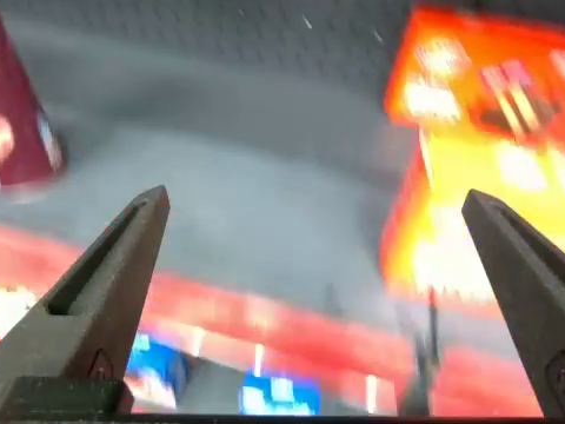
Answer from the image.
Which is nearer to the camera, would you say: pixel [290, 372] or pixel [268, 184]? pixel [290, 372]
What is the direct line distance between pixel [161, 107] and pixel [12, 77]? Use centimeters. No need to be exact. 14cm
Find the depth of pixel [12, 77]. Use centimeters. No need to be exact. 26cm
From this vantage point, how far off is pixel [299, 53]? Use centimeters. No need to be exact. 43cm
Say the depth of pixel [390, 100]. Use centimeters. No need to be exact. 40cm
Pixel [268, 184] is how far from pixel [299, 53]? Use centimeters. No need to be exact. 19cm
